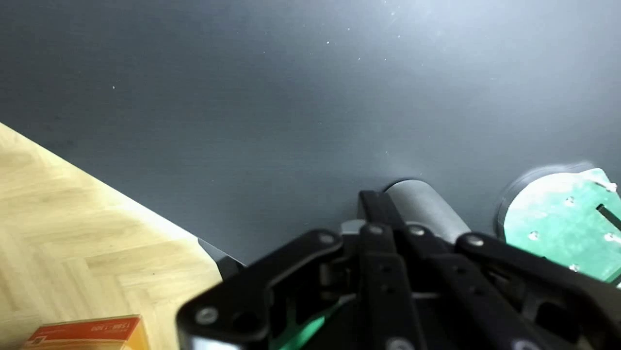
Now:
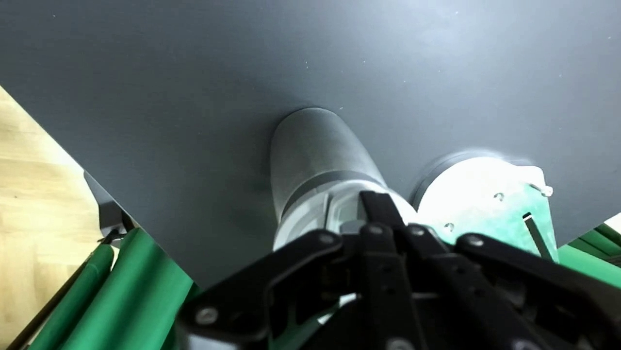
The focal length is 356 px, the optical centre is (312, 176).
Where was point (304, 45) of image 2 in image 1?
[383, 140]
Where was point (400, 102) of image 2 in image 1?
[466, 154]
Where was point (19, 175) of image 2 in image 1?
[151, 256]
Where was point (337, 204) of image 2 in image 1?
hidden
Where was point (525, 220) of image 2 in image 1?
[599, 211]
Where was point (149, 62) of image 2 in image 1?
[279, 187]
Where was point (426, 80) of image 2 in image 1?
[483, 132]
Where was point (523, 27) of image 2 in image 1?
[551, 68]
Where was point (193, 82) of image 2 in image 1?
[312, 190]
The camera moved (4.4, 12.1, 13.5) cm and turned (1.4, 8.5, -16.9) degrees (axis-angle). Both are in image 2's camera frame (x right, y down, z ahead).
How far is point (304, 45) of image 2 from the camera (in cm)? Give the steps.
Same point in image 1: (383, 140)
Lens distortion: small
Corrected for the turn = (383, 140) rotated by (-1.4, -8.5, 16.9) degrees = (336, 163)
Parallax in y = 163 - 45 = 118 px
Pixels from centre = 163 - 176 = -13 px
Depth = (focal length * move down - pixels from centre * move ahead) / parallax = (356 * 12.1 - (-13) * 13.5) / 118 = (4307.6 - (-175.5)) / 118 = 4483.1 / 118 = 38.0 cm
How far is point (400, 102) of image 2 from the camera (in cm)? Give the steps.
Same point in image 1: (466, 154)
Lens distortion: small
Corrected for the turn = (466, 154) rotated by (-1.4, -8.5, 16.9) degrees = (406, 199)
Parallax in y = 199 - 102 = 97 px
Pixels from centre = 199 - 176 = 23 px
Depth = (focal length * move down - pixels from centre * move ahead) / parallax = (356 * 12.1 - 23 * 13.5) / 97 = (4307.6 - 310.5) / 97 = 3997.1 / 97 = 41.2 cm
